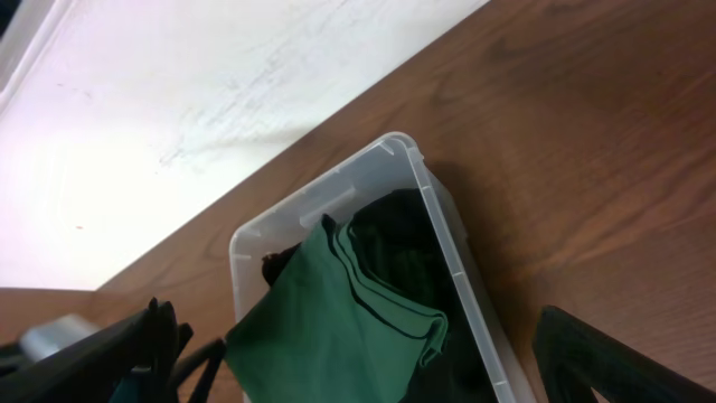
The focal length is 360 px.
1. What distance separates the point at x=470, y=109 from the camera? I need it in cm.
The depth is 45.7 cm.
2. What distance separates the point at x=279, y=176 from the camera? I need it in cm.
The depth is 64.8 cm.
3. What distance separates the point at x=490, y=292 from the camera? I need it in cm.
The depth is 39.3 cm.
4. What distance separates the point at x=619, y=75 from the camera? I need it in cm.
The depth is 36.7 cm.
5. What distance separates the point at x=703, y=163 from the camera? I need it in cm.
The depth is 31.4 cm.
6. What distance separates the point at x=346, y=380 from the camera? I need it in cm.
The depth is 32.8 cm.
